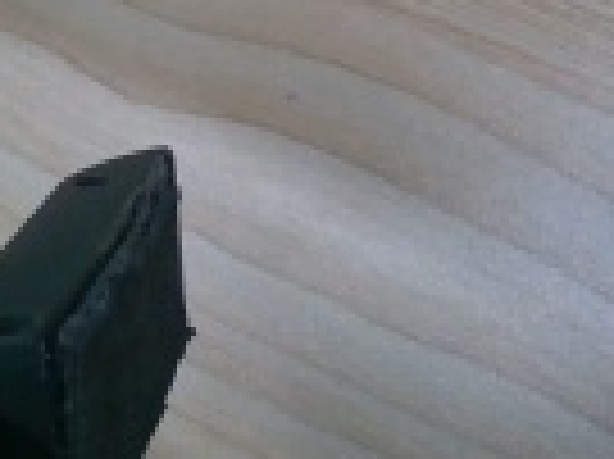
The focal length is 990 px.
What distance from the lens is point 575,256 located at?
0.130m

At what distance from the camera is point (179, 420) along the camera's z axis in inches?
5.05

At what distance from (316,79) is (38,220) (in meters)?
0.071

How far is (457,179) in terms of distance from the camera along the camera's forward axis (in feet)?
0.450

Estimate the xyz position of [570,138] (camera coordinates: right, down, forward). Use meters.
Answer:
(0.038, -0.013, 0.138)

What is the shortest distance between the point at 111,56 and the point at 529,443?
0.084 metres

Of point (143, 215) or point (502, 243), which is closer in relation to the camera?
point (143, 215)

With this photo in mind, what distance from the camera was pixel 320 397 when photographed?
0.127 meters

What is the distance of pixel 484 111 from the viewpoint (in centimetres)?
14.1

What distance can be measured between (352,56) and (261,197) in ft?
0.086

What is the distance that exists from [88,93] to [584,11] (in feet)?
0.250

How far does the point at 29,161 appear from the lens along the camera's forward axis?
0.147m

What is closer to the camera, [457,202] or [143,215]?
[143,215]

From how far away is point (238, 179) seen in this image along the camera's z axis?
14.1cm

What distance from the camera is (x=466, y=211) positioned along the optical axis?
0.135 metres

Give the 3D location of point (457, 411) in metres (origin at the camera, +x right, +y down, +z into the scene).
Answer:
(0.019, 0.022, 0.124)

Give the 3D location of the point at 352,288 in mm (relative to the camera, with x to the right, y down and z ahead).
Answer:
(6, 8, 133)

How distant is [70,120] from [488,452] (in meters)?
0.077

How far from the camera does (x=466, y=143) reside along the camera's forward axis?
0.458ft

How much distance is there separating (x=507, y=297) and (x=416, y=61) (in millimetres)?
39
